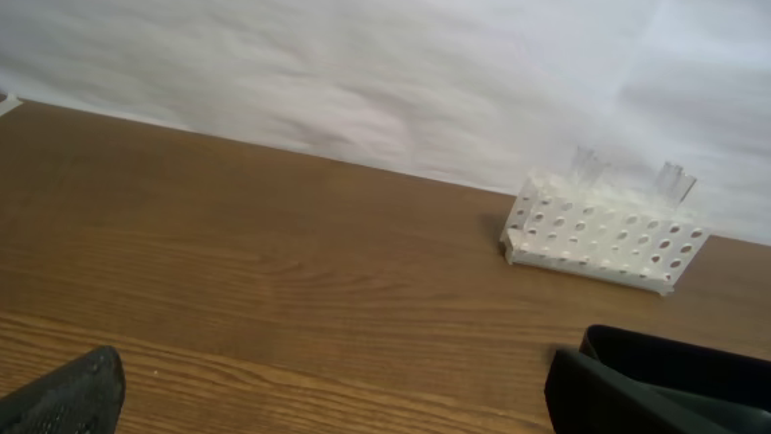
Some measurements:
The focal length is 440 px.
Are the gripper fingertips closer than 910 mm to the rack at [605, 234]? yes
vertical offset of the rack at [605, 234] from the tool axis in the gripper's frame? 139 mm down
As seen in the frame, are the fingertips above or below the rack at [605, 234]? below
